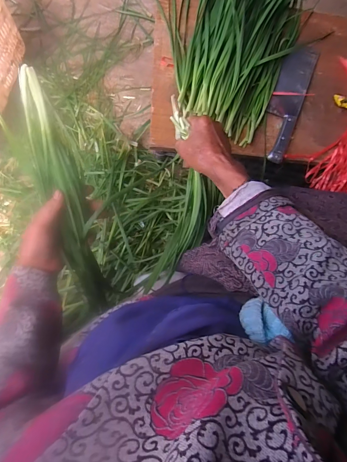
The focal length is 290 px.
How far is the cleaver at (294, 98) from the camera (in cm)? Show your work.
Opposite edges: (305, 47), (267, 159)
Physical size ~ 25.4 cm
Apparent size = sqrt((305 - 267)**2 + (159 - 47)**2) = 118 px
Depth = focal length * physical size / apparent size = 290 * 25.4 / 118 = 62.4 cm
